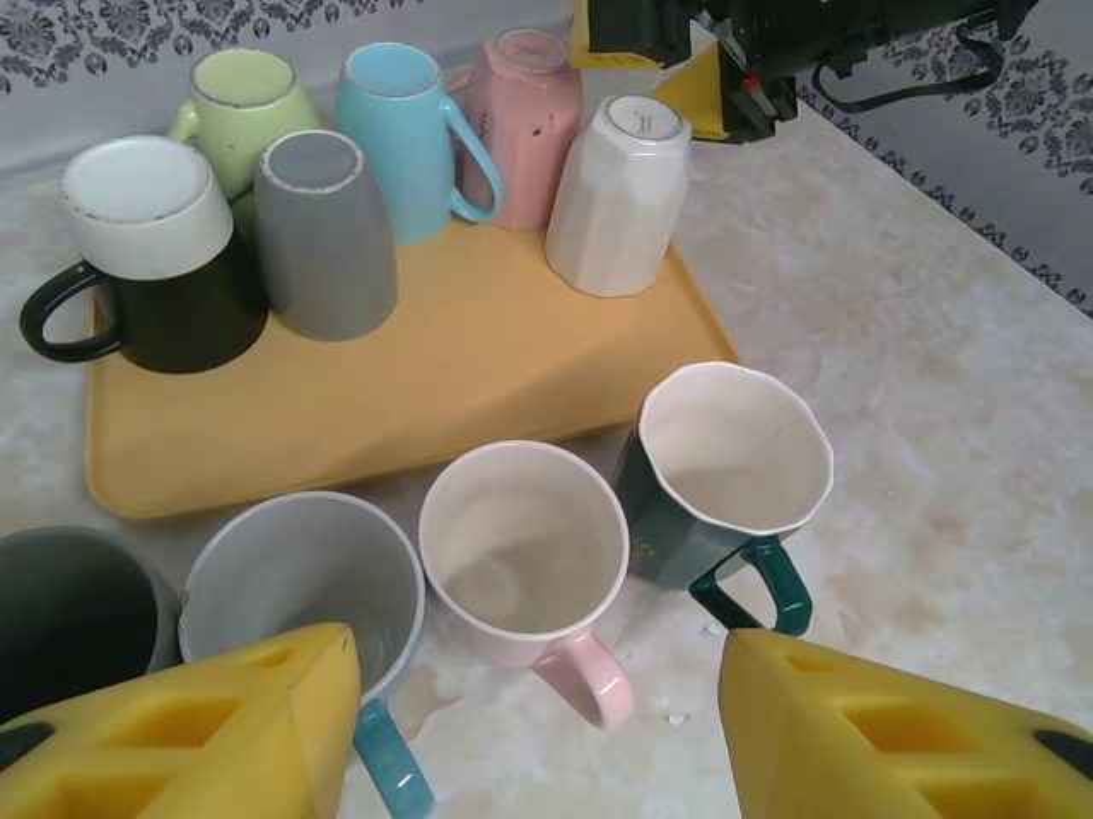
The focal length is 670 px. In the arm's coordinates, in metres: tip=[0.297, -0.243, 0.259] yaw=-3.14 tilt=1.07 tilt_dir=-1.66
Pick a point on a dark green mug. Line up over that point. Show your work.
Dark green mug: at (726, 463)
Spot straight below the gripper: (446, 806)
Offset right in the image ≈ 0.123 m
Offset up in the image ≈ 0.146 m
Image right, in the arm's axes = (cos(yaw), sin(yaw)) = (cos(-3.14), sin(-3.14)) = (-1.000, -0.002)
Image up, in the arm's axes = (-sin(yaw), cos(yaw)) = (0.002, -1.000)
Move = offset right × image right + offset up × image up = 0.123 × (-1.000, -0.002) + 0.146 × (0.002, -1.000) = (-0.123, -0.146) m
Target = tip + move = (0.297, -0.243) + (-0.123, -0.146) = (0.174, -0.389) m
Distance to move = √((-0.123)² + (-0.146)²) = 0.191 m
Lined up to begin with (within 0.02 m)? 0.191 ≥ 0.02, so no
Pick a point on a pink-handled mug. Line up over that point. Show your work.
Pink-handled mug: at (521, 546)
Spot straight below the gripper: (446, 806)
Offset right in the image ≈ 0.025 m
Offset up in the image ≈ 0.108 m
Image right, in the arm's axes = (cos(yaw), sin(yaw)) = (cos(-3.14), sin(-3.14)) = (-1.000, -0.002)
Image up, in the arm's axes = (-sin(yaw), cos(yaw)) = (0.002, -1.000)
Move = offset right × image right + offset up × image up = 0.025 × (-1.000, -0.002) + 0.108 × (0.002, -1.000) = (-0.025, -0.108) m
Target = tip + move = (0.297, -0.243) + (-0.025, -0.108) = (0.272, -0.351) m
Distance to move = √((-0.025)² + (-0.108)²) = 0.111 m
Lined up to begin with (within 0.02 m)? 0.111 ≥ 0.02, so no
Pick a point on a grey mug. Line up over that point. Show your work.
Grey mug: at (304, 582)
Spot straight below the gripper: (446, 806)
Offset right in the image ≈ -0.069 m
Offset up in the image ≈ 0.078 m
Image right, in the arm's axes = (cos(yaw), sin(yaw)) = (cos(-3.14), sin(-3.14)) = (-1.000, -0.002)
Image up, in the arm's axes = (-sin(yaw), cos(yaw)) = (0.002, -1.000)
Move = offset right × image right + offset up × image up = -0.069 × (-1.000, -0.002) + 0.078 × (0.002, -1.000) = (0.069, -0.078) m
Target = tip + move = (0.297, -0.243) + (0.069, -0.078) = (0.366, -0.321) m
Distance to move = √(0.069² + (-0.078)²) = 0.104 m
Lined up to begin with (within 0.02 m)? 0.104 ≥ 0.02, so no
